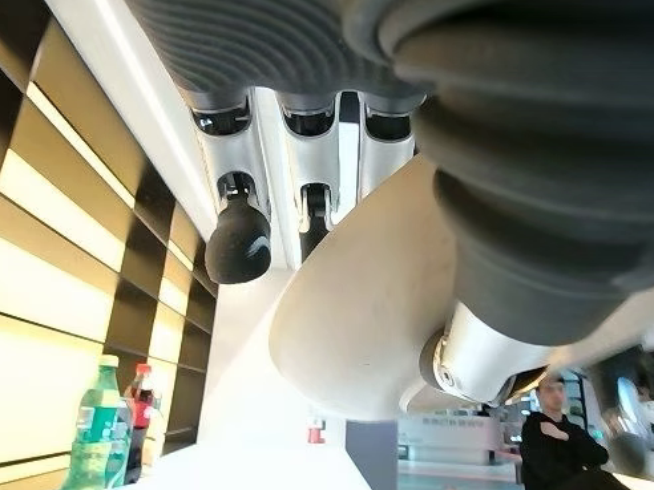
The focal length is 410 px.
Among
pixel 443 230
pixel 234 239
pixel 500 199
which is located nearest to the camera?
pixel 500 199

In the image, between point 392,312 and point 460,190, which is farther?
point 392,312

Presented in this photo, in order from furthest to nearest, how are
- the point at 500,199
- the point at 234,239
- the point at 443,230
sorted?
the point at 234,239, the point at 443,230, the point at 500,199

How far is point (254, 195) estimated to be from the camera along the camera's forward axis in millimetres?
152

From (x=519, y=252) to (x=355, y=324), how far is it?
70 millimetres

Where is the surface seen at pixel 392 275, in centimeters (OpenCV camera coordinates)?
(1.9, 0.9, 12.0)

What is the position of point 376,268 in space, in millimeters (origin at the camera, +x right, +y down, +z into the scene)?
(15, 7, 121)

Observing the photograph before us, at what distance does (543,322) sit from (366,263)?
5.3cm

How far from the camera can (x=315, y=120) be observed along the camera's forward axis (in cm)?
14.4

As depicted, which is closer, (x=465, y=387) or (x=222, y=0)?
(x=222, y=0)

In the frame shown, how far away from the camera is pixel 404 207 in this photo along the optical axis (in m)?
0.110

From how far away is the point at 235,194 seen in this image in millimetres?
151

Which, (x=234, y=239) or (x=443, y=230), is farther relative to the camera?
(x=234, y=239)

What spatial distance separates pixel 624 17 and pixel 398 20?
0.094 ft

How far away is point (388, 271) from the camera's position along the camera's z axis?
120mm

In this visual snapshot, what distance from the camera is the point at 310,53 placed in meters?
0.093

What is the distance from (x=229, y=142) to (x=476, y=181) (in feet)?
0.297

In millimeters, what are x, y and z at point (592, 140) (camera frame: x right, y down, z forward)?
(35, -14, 56)

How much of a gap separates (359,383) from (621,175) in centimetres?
12.8

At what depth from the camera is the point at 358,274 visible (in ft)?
0.409

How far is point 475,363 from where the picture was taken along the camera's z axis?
104 mm

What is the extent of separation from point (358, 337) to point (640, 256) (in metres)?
0.085

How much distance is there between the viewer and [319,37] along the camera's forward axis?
89 millimetres
